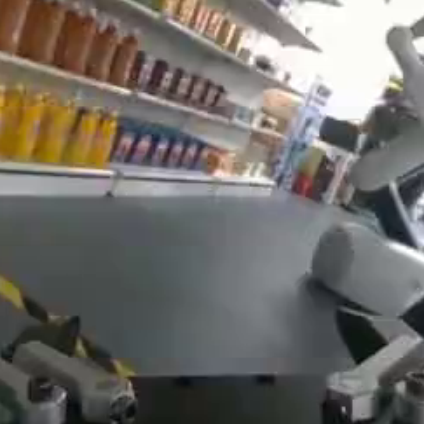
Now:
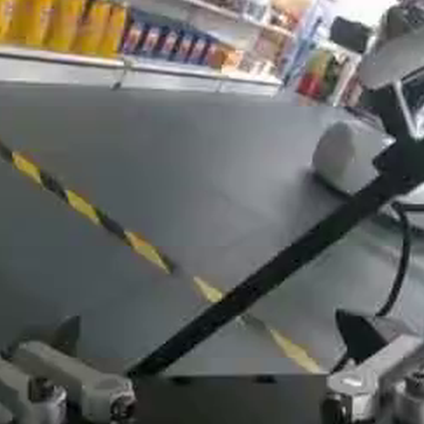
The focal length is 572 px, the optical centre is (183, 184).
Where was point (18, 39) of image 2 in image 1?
[5, 153]
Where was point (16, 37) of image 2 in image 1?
[3, 151]
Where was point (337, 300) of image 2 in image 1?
out of view
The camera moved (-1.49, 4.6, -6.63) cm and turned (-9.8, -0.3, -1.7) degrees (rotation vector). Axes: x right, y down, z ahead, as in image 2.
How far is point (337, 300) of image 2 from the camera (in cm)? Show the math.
Same point in image 1: out of view, so can't triangulate
Depth ≈ 122.5 cm
